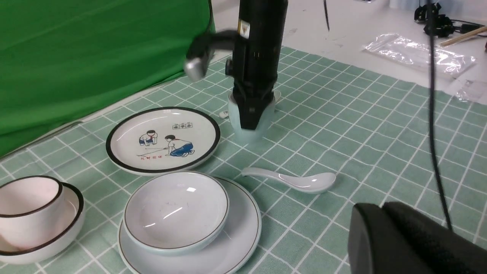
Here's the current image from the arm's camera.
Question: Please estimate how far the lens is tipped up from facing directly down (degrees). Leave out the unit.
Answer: 54

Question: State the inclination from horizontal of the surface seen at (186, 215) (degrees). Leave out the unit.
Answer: 5

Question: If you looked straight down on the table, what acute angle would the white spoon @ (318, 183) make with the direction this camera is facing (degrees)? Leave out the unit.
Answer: 77

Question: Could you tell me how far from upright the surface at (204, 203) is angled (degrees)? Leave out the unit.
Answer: 43

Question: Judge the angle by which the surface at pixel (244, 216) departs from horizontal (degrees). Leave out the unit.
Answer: 19

